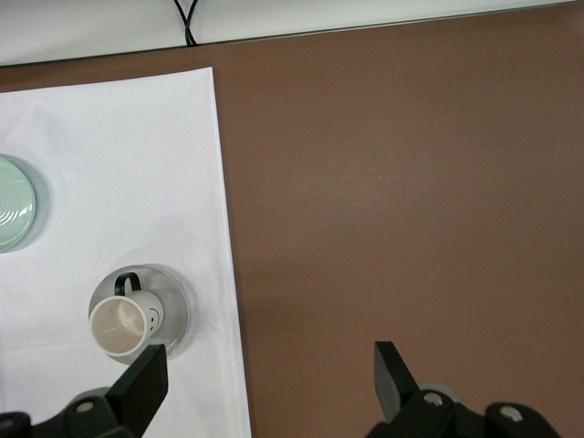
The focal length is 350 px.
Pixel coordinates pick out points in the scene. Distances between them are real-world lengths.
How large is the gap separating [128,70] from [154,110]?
9.2cm

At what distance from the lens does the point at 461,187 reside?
63.5 cm

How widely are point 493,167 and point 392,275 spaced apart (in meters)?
0.266

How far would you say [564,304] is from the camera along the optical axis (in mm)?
629

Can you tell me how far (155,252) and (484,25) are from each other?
731 millimetres

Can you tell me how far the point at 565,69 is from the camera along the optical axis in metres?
0.629

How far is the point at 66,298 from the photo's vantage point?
0.658 m

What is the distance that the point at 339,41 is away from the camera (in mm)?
642

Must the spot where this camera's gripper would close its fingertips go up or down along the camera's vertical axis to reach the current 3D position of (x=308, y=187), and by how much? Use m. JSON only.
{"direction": "up", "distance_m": 0.120}

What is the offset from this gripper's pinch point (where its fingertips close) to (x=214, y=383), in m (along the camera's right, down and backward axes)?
(-0.136, 0.241, -0.484)

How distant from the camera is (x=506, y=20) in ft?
2.076

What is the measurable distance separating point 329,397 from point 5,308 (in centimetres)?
63.2

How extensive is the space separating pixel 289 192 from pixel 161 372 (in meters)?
0.515

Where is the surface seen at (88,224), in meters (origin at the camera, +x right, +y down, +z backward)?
(-0.386, 0.007, -0.657)

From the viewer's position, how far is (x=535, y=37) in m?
0.631

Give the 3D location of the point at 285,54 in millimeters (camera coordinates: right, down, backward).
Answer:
(-17, -305, -645)

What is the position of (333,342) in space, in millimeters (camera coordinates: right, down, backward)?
(71, 222, -641)

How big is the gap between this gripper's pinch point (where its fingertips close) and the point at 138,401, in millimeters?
61

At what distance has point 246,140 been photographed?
647mm

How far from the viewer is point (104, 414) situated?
0.100m

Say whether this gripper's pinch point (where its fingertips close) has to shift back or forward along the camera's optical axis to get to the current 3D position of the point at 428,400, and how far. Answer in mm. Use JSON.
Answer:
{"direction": "back", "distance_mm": 61}

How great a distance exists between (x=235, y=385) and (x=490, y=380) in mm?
462
